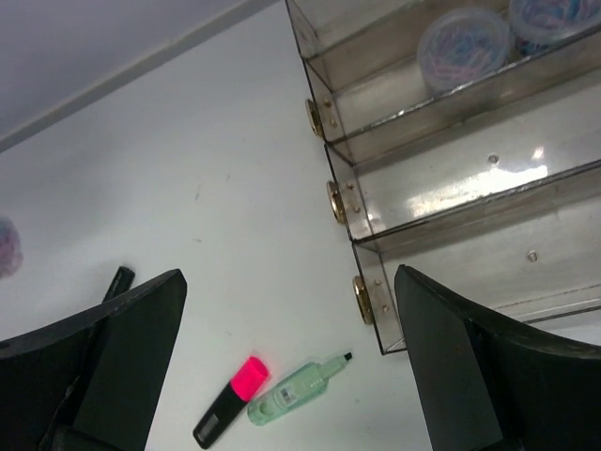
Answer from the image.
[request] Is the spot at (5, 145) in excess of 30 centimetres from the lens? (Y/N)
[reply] Y
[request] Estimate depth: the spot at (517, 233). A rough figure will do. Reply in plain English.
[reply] I'd say 27 centimetres.
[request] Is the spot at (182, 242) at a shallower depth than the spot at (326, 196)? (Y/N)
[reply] N
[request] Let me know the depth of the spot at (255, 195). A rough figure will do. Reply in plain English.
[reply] I'd say 38 centimetres.
